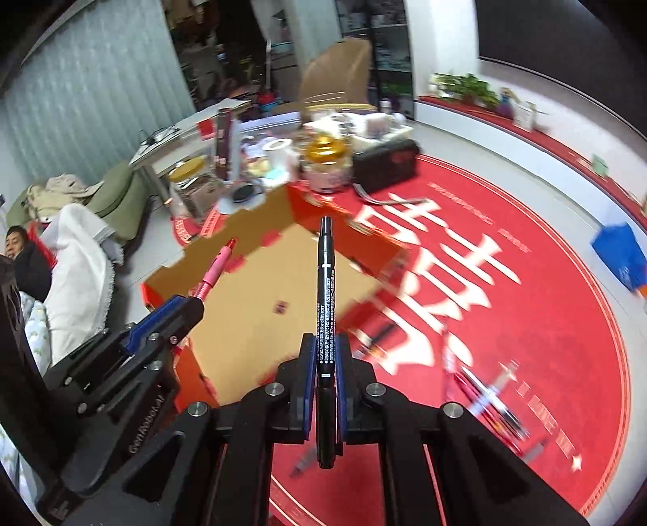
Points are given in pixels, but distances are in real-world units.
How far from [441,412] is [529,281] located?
0.371m

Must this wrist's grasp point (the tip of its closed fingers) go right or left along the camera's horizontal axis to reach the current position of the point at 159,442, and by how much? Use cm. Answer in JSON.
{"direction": "left", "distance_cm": 4.7}

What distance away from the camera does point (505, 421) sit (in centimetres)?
19.3

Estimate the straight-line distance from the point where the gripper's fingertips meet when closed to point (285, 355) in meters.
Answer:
0.187

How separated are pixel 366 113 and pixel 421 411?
2.363 feet

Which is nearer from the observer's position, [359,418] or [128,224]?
[359,418]

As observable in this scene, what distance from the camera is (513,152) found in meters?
1.126

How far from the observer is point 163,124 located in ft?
4.930

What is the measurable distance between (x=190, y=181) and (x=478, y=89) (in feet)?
6.322

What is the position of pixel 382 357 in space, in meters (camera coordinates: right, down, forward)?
(0.067, 0.096, 0.278)

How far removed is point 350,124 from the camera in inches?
17.64

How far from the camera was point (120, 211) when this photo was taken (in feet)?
3.747

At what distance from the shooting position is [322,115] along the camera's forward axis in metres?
0.630

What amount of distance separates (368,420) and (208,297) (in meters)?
0.373

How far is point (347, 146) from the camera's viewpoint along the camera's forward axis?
458 mm

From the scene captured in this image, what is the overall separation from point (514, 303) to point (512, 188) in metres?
1.287

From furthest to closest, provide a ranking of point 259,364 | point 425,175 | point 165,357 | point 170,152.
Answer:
point 170,152, point 425,175, point 259,364, point 165,357

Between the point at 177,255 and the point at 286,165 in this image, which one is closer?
the point at 286,165

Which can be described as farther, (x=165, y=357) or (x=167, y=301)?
(x=167, y=301)

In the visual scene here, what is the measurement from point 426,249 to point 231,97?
12.572ft

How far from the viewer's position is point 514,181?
1127mm

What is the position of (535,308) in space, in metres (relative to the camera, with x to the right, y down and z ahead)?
(0.309, 0.047, 0.270)

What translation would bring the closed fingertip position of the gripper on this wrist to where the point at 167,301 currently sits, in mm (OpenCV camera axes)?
(-116, -18, 23)

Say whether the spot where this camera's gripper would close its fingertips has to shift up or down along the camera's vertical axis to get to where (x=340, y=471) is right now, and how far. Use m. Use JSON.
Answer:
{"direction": "down", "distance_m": 0.169}

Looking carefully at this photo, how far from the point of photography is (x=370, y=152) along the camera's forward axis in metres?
0.422

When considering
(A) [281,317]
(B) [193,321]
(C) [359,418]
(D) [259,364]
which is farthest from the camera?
(A) [281,317]

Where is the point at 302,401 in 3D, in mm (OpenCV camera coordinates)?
(-8, 40, 73)
